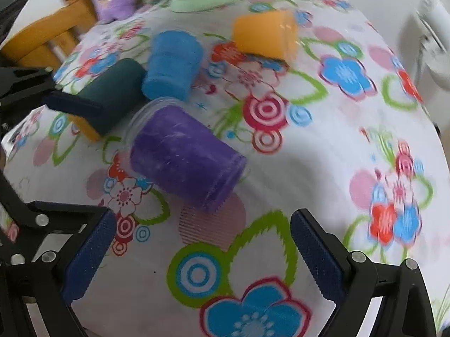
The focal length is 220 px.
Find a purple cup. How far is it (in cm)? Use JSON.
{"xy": [168, 146], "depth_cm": 14.4}
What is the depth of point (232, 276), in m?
0.148
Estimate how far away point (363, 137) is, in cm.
17.7
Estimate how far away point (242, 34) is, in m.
0.241
